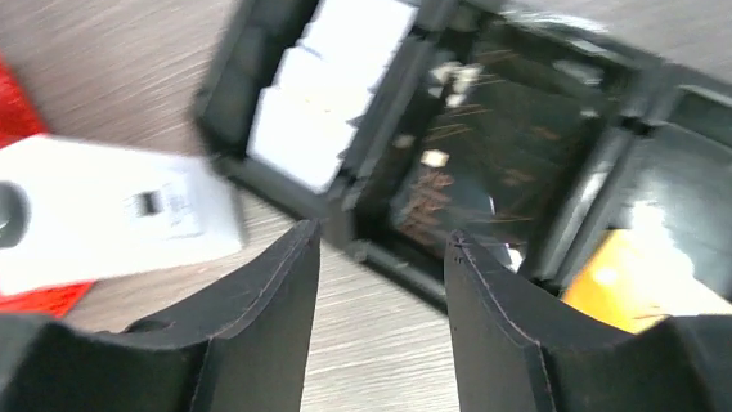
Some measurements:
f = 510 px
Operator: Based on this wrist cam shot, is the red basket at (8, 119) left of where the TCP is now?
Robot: Yes.
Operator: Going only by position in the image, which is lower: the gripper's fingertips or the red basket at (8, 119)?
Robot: The gripper's fingertips.
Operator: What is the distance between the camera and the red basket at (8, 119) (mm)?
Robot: 435 mm.
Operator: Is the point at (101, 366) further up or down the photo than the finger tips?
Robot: Down.
